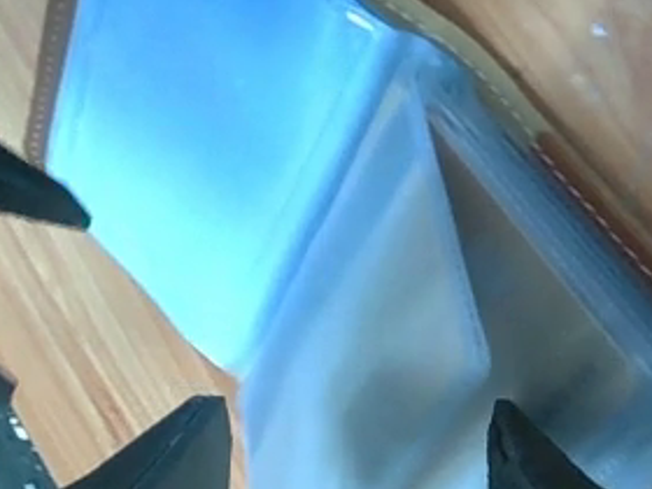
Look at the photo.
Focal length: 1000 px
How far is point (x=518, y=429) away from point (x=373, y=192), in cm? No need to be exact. It's about 5 cm.
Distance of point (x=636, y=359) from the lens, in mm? Maybe 130 mm.
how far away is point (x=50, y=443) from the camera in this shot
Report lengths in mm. 328 mm, roughly.
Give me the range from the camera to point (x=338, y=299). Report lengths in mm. The camera is 171 mm from point (x=338, y=299).
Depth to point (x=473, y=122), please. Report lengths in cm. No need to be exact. Approximately 15 cm.
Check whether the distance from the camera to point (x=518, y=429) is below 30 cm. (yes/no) yes
